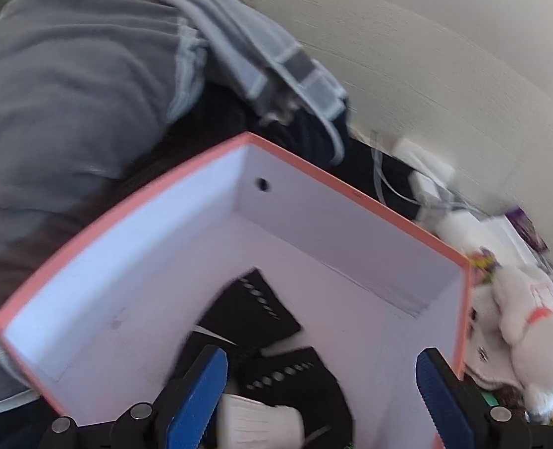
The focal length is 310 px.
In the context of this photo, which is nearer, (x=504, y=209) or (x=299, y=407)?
(x=299, y=407)

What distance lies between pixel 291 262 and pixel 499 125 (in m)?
0.550

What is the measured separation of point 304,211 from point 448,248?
0.551 ft

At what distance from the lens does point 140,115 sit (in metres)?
0.263

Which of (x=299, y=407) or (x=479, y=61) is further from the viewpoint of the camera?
(x=479, y=61)

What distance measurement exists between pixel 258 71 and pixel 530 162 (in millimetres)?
613

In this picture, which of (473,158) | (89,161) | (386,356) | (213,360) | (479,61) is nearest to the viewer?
(213,360)

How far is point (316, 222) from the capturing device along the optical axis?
1.169 feet

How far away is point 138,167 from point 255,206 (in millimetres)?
159

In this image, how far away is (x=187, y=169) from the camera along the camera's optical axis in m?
0.292

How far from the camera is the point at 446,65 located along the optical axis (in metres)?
0.505

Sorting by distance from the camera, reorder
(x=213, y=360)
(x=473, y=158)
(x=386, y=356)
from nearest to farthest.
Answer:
(x=213, y=360) → (x=386, y=356) → (x=473, y=158)

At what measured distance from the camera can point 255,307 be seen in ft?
1.012

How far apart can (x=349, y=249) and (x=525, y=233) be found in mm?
548

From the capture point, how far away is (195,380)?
0.083 metres

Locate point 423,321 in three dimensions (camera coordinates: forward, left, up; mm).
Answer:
(320, -174, -112)

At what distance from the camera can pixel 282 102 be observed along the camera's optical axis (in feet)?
1.229

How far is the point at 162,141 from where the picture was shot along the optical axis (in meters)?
0.332

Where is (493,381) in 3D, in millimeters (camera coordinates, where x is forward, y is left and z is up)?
(280, -275, -194)

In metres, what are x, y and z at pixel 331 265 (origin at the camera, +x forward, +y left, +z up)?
(0.375, -0.068, -0.051)

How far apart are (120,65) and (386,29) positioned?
0.530 meters

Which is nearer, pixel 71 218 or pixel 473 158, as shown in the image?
pixel 71 218

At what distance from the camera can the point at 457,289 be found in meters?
0.273
